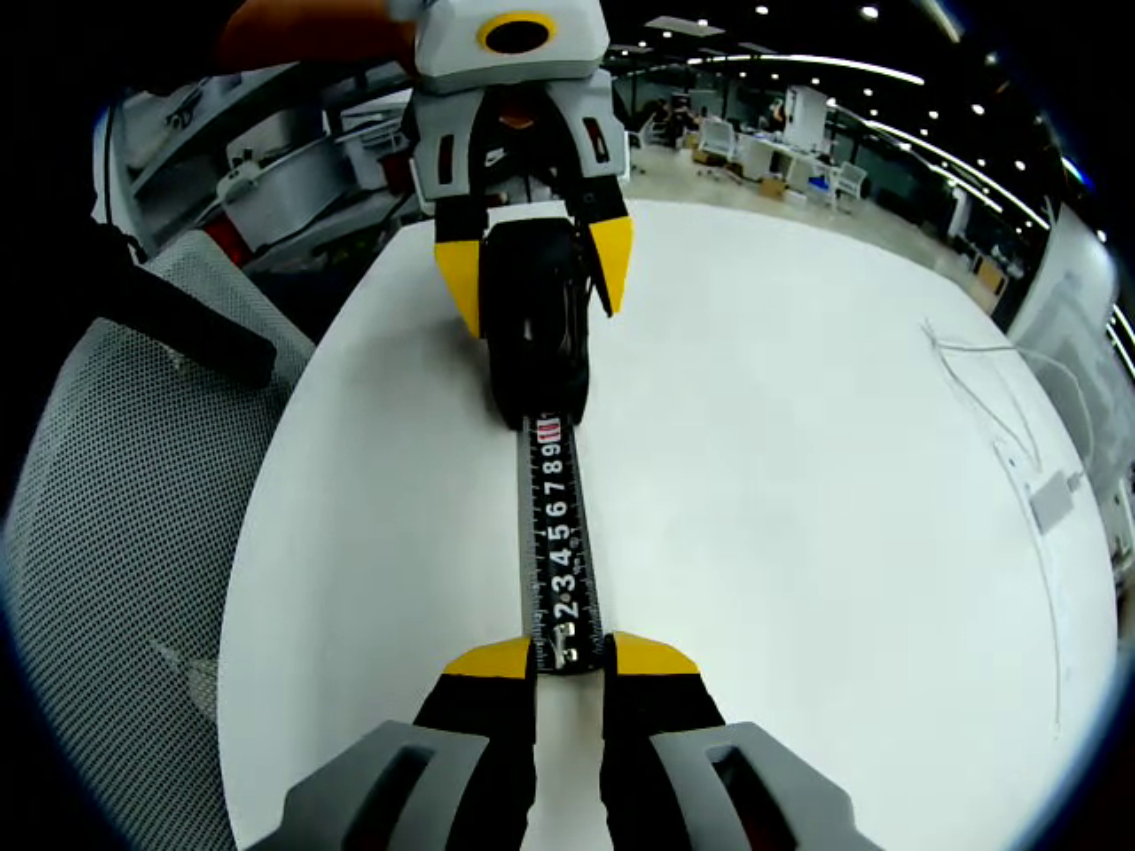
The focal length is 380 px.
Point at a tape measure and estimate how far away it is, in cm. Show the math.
Pixel: (554, 522)
Edge pixels: (526, 547), (588, 541)
Span in the image = √((588 − 526)² + (547 − 541)²) = 62 px
Physical span ≈ 2.3 cm
Distance = focal length × physical span / span in the image = 380 × 2.3 / 62 = 14.1 cm
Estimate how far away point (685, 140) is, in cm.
333.3
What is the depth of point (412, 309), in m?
0.252
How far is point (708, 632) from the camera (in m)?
0.120
